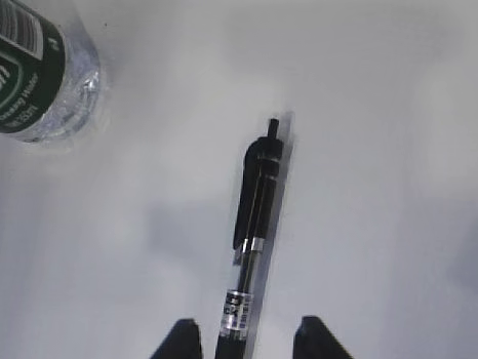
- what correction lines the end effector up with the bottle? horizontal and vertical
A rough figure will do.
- Left 4 in; up 2 in.
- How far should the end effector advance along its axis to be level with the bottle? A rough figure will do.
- 5 in.
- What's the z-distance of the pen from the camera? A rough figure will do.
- 8 in.
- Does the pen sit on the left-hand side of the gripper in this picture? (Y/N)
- N.
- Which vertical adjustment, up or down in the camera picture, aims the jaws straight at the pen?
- Up.
